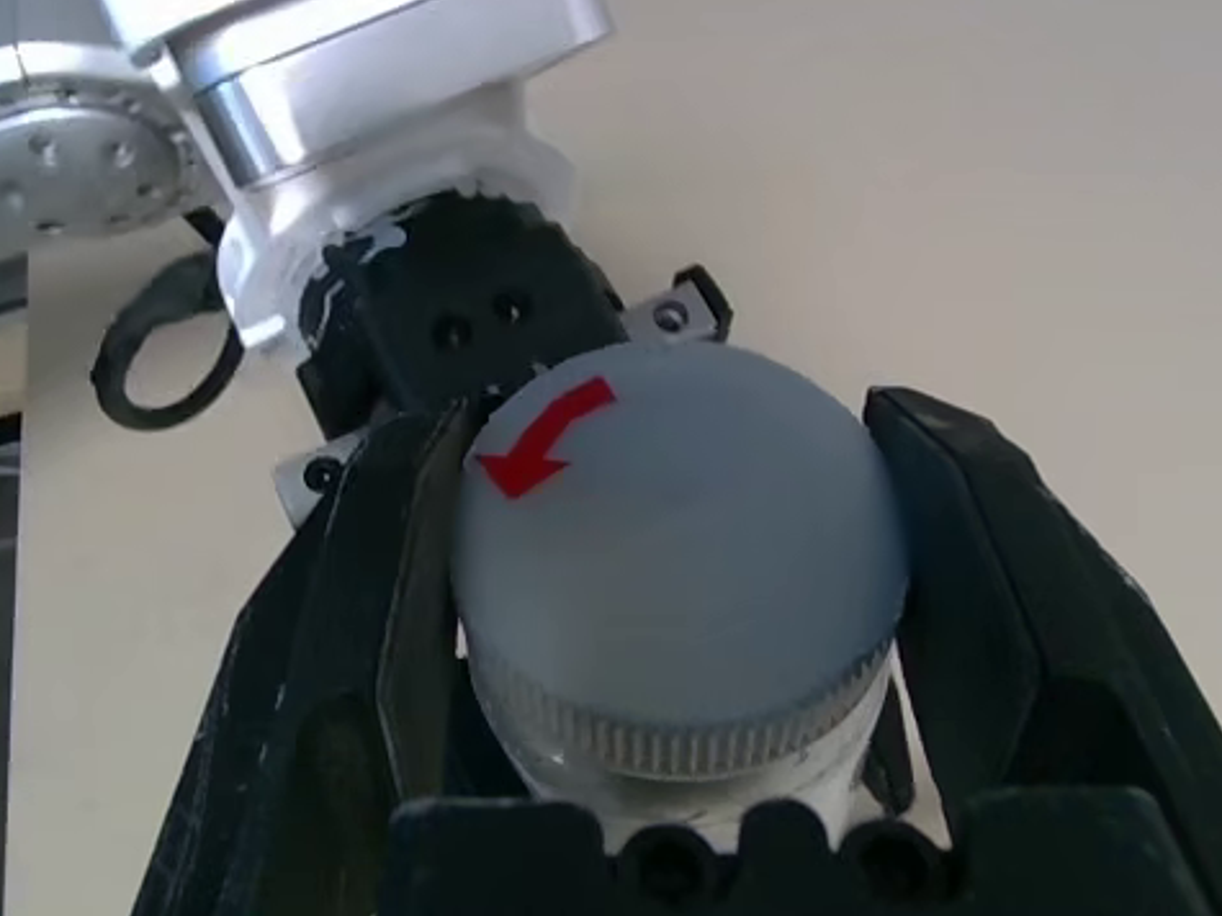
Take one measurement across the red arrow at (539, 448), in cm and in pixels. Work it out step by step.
Physical size ≈ 1.9 cm
Edge pixels: (495, 483), (613, 391)
Apparent size = √((613 − 495)² + (483 − 391)²) = 150 px
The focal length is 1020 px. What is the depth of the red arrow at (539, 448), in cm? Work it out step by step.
Distance from the camera = focal length × physical size ÷ apparent size = 1020 × 1.9 ÷ 150 = 12.9 cm
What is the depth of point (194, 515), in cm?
35.9
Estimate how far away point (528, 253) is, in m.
0.16
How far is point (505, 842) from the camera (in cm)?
6.2
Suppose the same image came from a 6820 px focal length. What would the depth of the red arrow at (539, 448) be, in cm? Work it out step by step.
Distance from the camera = focal length × physical size ÷ apparent size = 6820 × 1.9 ÷ 150 = 86.4 cm
